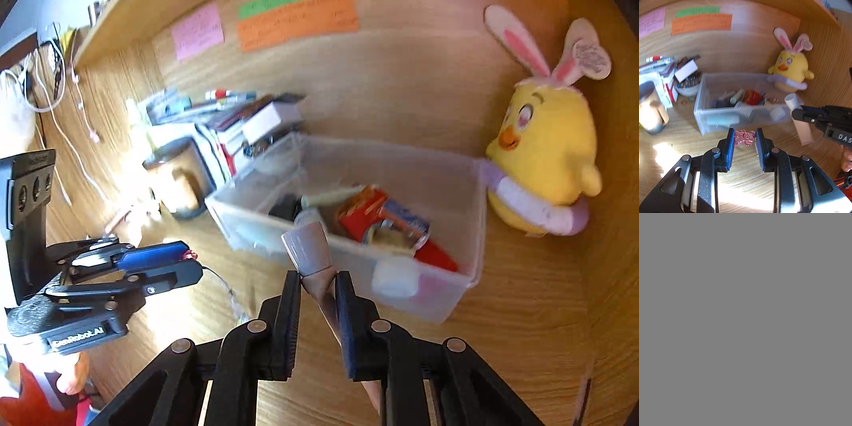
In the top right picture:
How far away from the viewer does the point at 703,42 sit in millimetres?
272

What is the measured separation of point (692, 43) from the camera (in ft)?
0.848

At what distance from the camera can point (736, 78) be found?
12.25 inches

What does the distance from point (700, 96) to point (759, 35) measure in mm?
319

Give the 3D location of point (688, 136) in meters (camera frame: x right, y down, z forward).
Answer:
(-0.135, 0.071, 0.206)

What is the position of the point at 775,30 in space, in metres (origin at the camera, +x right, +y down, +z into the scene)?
(0.122, -0.310, 0.311)

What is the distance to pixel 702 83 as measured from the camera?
245 mm

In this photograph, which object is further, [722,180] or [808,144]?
[808,144]

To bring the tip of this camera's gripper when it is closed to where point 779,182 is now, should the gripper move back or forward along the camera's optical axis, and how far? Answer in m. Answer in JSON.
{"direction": "back", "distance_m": 0.086}

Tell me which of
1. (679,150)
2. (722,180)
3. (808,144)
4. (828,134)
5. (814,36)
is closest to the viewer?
(828,134)

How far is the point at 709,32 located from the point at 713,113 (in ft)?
0.918

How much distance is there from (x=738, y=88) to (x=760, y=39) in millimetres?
221

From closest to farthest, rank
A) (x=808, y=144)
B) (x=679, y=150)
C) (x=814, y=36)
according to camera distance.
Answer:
(x=679, y=150) < (x=808, y=144) < (x=814, y=36)

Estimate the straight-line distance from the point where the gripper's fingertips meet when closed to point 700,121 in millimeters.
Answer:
107

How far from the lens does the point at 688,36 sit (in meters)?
0.235

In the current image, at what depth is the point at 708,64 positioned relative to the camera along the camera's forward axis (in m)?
0.332

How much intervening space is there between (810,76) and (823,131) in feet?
0.890

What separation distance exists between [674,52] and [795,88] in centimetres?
45.0

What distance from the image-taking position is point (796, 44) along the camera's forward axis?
1.078 feet

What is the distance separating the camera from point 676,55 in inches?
10.14

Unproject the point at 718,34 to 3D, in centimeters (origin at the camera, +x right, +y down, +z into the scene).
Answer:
(-9.2, -24.8, 27.2)

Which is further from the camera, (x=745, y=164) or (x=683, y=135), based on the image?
(x=683, y=135)

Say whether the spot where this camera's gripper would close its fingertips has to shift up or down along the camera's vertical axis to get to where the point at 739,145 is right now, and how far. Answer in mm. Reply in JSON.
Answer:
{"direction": "down", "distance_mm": 53}

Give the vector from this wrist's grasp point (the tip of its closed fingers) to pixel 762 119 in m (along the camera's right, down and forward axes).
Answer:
(0.040, -0.002, 0.107)

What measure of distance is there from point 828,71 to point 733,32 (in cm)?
38.2

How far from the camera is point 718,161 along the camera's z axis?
0.228 ft

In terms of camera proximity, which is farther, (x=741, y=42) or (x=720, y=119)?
(x=741, y=42)
